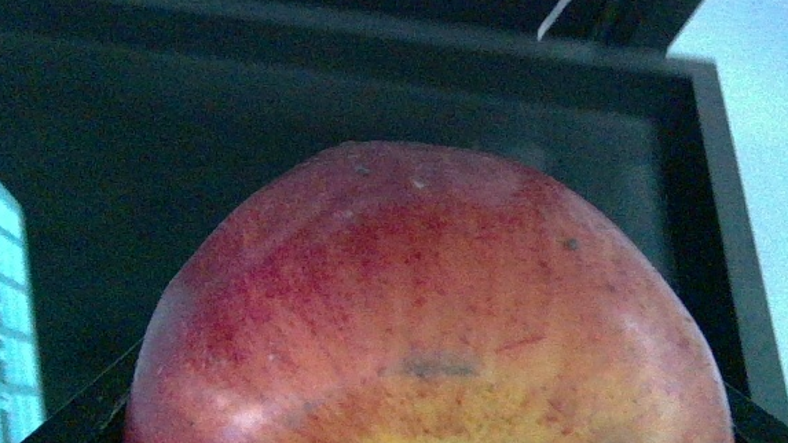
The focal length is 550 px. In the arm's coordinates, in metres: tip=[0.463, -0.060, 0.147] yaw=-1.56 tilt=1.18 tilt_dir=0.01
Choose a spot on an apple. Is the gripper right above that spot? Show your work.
Apple: pixel (414, 343)
Spot straight below the gripper: (398, 335)
Gap right in the picture ≈ -0.003 m
Gap up in the picture ≈ -0.021 m
Picture right, in the arm's axes = (cos(yaw), sin(yaw)) = (cos(-1.56), sin(-1.56)) = (0.011, -1.000)
Picture up, in the arm's axes = (-sin(yaw), cos(yaw)) = (1.000, 0.011)
Move = gap right × picture right + gap up × picture up = -0.003 × (0.011, -1.000) + (-0.021) × (1.000, 0.011) = (-0.021, 0.003) m
New position = tip + move = (0.463, -0.060) + (-0.021, 0.003) = (0.442, -0.057) m
Distance to move = √((-0.021)² + 0.003²) = 0.021 m
Lined up (within 0.02 m)? 0.021 ≥ 0.02, so no
